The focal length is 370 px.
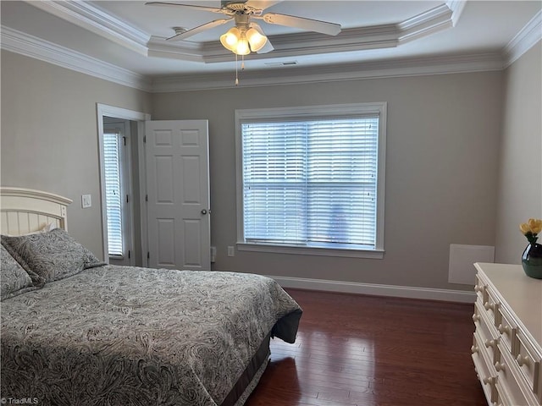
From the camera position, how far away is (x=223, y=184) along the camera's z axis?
15.3ft

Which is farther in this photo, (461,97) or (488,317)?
(461,97)

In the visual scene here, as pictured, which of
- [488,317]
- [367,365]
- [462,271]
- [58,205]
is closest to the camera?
[488,317]

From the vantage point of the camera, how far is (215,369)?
1858 millimetres

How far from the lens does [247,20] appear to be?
7.61ft

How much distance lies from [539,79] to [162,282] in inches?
126

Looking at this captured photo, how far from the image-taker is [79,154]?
145 inches

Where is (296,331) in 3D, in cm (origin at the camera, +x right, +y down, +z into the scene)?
(21, 105, 303)

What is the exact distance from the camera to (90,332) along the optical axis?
6.07 ft

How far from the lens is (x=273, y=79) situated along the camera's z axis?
4340 millimetres

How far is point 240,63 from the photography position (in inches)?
159

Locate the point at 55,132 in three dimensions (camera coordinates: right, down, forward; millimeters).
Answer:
(-1970, -646, 3395)

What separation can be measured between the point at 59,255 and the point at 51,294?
49cm

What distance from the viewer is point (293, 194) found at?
4.45 metres

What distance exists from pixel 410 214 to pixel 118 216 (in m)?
3.66

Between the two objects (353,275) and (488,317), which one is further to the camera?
(353,275)

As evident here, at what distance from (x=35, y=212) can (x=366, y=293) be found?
135 inches

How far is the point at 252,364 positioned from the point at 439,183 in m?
2.76

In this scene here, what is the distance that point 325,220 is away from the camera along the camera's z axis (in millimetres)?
4363

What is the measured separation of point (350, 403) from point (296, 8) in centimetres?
293

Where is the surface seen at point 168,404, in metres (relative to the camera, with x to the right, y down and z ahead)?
(-0.45, 0.89, 1.64)

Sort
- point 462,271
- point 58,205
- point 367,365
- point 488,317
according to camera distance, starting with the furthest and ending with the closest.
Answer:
1. point 462,271
2. point 58,205
3. point 367,365
4. point 488,317
